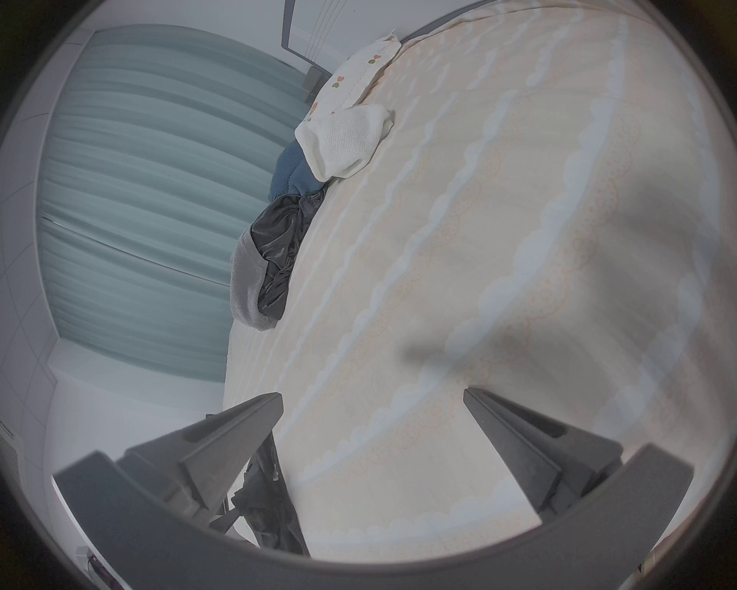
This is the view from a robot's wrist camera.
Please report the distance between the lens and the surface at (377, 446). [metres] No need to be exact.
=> 0.12 metres
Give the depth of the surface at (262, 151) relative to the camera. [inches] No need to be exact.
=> 42 inches
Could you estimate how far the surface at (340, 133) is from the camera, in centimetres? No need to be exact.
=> 23 centimetres
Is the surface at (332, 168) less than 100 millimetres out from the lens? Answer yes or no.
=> No
